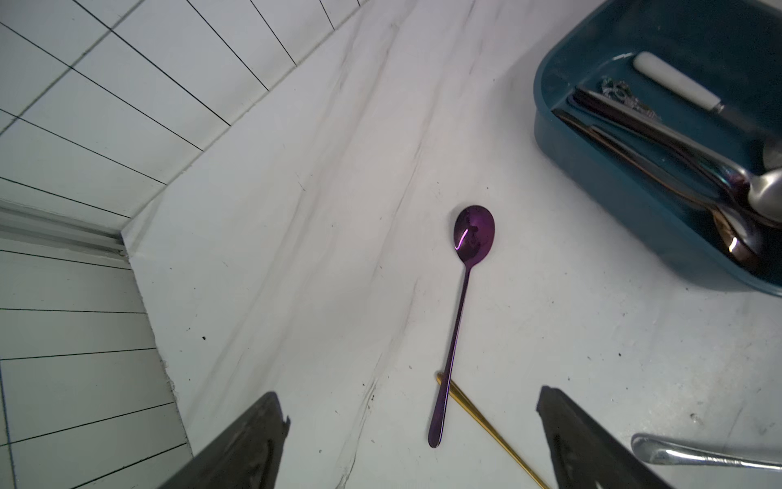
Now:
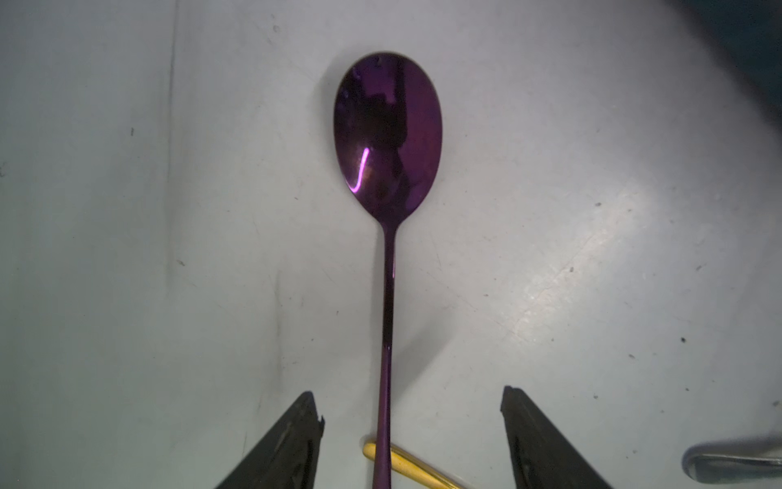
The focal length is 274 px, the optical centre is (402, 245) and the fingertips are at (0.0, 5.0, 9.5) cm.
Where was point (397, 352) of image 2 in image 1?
[462, 325]
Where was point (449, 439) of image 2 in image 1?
[482, 385]
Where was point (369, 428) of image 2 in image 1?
[440, 367]
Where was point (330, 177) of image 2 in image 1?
[447, 244]
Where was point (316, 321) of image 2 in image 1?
[428, 303]
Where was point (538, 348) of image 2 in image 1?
[535, 341]
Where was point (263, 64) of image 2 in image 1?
[432, 203]
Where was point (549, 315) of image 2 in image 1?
[540, 323]
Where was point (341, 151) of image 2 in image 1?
[455, 235]
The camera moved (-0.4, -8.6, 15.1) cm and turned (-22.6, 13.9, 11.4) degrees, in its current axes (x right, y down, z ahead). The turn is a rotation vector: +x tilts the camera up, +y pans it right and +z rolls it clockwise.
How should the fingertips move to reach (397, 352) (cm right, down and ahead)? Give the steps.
In image 1: (462, 325)
Lens distortion: small
With the camera's turn undone = (462, 325) rotated by (22.6, -13.9, -11.4) degrees = (397, 208)
Parallax in y = 208 − 352 = -144 px
Pixels from centre = 208 − 245 = -37 px
Depth = (focal length × move down − pixels from centre × move ahead) / parallax = (274 × (-8.6) − (-37) × 15.1) / (-144) = (-2356.4 − (-558.7)) / (-144) = -1797.7 / (-144) = 12.5 cm
Right of the camera ≈ -0.3 cm
Down from the camera ≈ 4.6 cm
From the fingertips = (right, down, depth) − fingertips = (-0.3, 4.6, 12.5) − (0.0, 5.0, 9.5) = (-0.3, -0.4, 3.0) cm
Would the fingertips close on that exact spot? no
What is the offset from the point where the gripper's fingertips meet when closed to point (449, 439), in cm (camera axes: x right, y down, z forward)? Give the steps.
In image 1: (482, 385)
Lens distortion: small
With the camera's turn undone = (482, 385) rotated by (22.6, -13.9, -11.4) degrees = (421, 254)
Parallax in y = 254 − 439 = -185 px
Pixels from centre = 254 − 245 = 9 px
Depth = (focal length × move down − pixels from centre × move ahead) / parallax = (274 × (-8.6) − 9 × 15.1) / (-185) = (-2356.4 − 135.9) / (-185) = -2492.3 / (-185) = 13.5 cm
Right of the camera ≈ 2.3 cm
Down from the camera ≈ 9.0 cm
From the fingertips = (right, down, depth) − fingertips = (2.3, 9.0, 13.5) − (0.0, 5.0, 9.5) = (2.3, 4.0, 4.0) cm
Would the fingertips close on that exact spot? no
